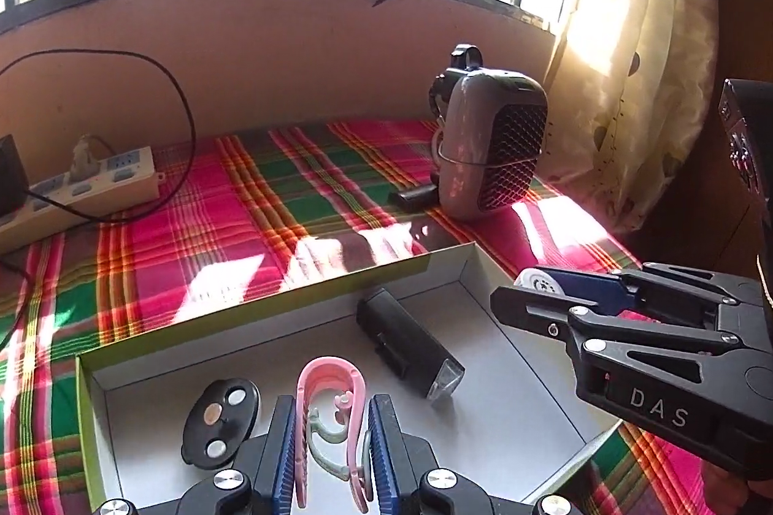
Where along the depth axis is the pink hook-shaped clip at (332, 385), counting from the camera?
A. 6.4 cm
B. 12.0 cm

B. 12.0 cm

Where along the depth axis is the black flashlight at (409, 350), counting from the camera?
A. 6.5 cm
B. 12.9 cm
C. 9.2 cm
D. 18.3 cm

D. 18.3 cm

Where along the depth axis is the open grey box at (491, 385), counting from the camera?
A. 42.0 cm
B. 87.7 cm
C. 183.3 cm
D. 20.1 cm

D. 20.1 cm

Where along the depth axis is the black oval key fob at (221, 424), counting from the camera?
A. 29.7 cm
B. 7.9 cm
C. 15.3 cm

C. 15.3 cm

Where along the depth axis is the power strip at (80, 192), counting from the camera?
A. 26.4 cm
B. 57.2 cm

A. 26.4 cm

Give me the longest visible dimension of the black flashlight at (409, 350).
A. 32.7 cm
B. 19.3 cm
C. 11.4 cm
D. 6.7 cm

D. 6.7 cm

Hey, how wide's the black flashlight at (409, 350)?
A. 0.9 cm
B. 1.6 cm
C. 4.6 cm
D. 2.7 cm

D. 2.7 cm

